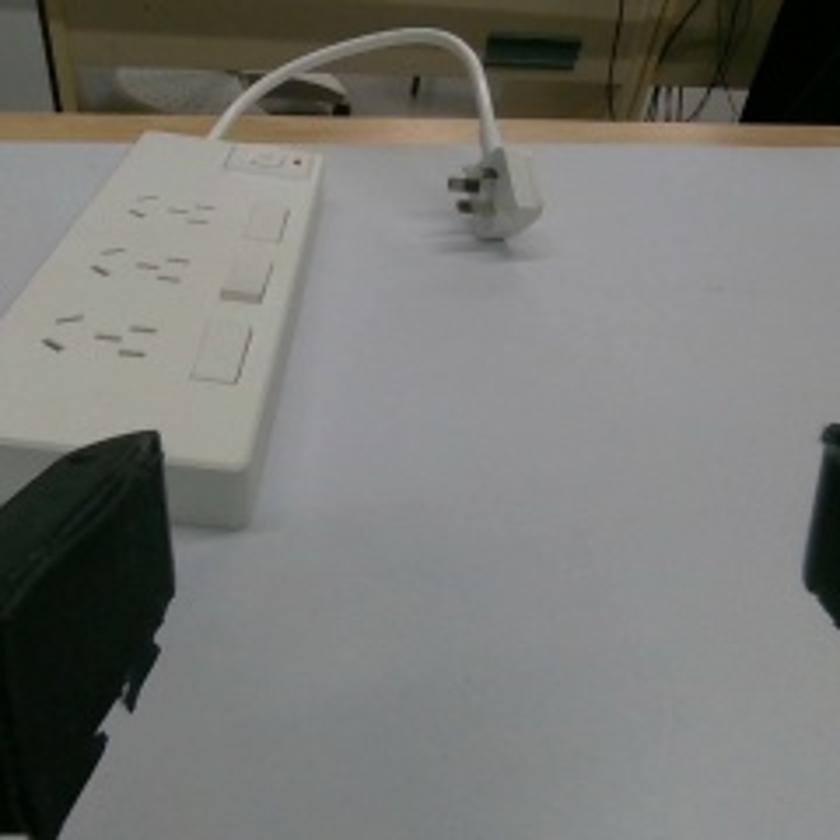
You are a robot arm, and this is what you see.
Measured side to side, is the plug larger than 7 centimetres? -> No
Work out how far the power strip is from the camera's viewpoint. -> ~23.8 centimetres
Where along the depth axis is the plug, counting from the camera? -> ~35.8 centimetres
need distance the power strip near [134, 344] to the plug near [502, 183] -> ~19.7 centimetres
